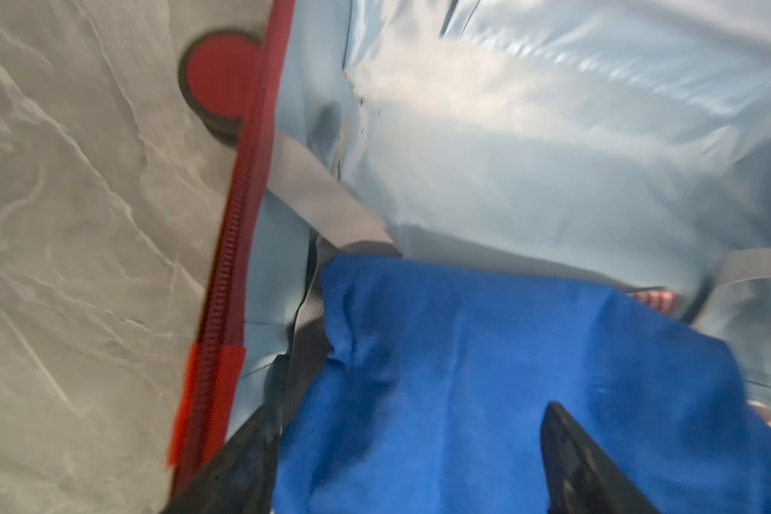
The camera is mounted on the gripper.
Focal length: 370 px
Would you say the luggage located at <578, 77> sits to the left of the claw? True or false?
False

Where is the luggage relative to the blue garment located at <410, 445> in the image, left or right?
right

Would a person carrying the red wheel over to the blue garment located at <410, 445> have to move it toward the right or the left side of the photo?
right

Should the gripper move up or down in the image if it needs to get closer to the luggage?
up

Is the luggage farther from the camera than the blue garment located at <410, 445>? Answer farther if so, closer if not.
farther

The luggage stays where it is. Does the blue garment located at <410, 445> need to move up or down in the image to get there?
up

